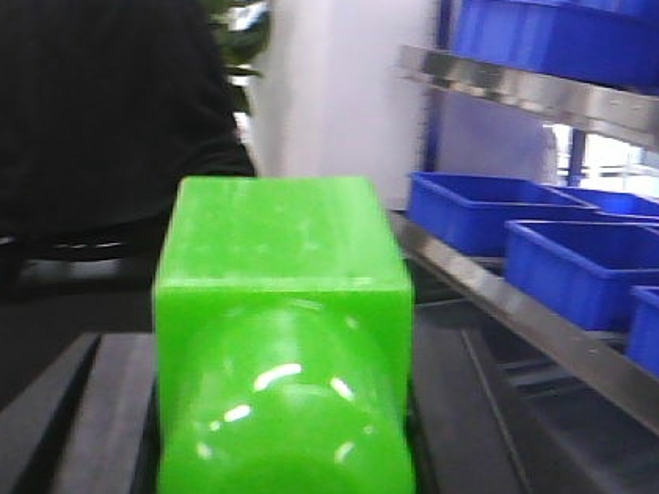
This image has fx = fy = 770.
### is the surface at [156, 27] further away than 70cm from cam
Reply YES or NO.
YES.

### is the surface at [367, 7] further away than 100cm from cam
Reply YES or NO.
YES.

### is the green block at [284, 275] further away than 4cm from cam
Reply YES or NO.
YES.

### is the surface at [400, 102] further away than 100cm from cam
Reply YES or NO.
YES.

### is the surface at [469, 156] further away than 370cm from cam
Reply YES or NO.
NO.

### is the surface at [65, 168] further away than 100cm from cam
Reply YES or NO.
YES.

